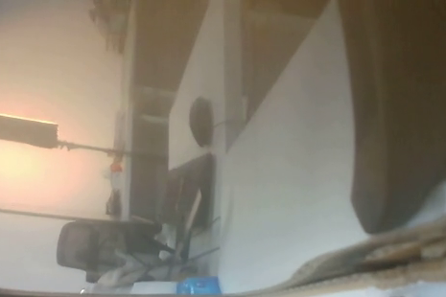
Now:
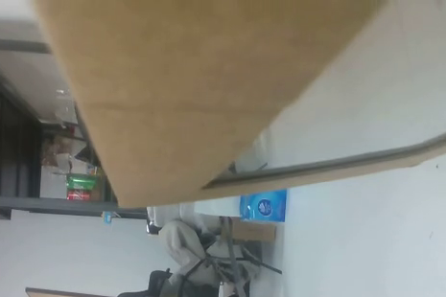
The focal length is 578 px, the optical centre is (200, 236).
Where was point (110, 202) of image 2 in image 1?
out of view
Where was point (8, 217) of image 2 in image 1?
out of view
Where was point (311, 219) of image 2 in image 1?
out of view
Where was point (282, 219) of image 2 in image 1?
out of view
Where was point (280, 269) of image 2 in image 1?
out of view
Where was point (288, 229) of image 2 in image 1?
out of view
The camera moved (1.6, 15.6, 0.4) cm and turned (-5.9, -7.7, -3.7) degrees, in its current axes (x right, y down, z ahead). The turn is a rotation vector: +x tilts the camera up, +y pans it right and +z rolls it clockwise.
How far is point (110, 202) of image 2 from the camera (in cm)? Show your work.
Match in image 1: out of view, so can't triangulate
Estimated depth ~ 188.3 cm
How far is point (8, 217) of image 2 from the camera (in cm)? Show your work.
Match in image 1: out of view, so can't triangulate
Estimated depth ~ 293.9 cm
